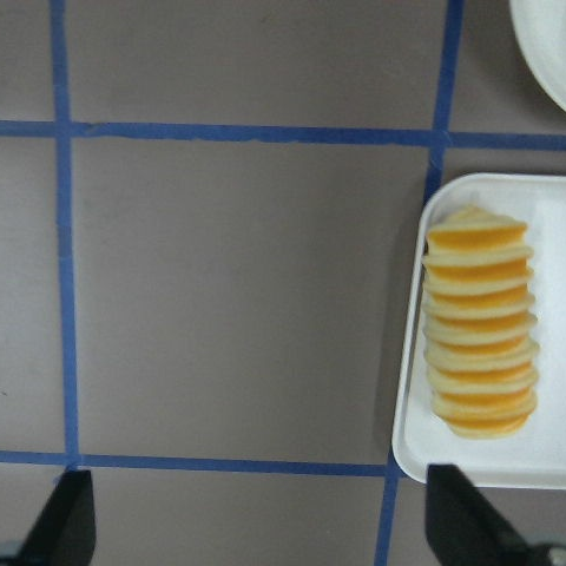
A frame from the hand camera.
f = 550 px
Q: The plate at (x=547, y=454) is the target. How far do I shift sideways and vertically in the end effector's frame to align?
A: Right: 23cm, down: 9cm.
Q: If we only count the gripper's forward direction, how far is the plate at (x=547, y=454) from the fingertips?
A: 23cm.
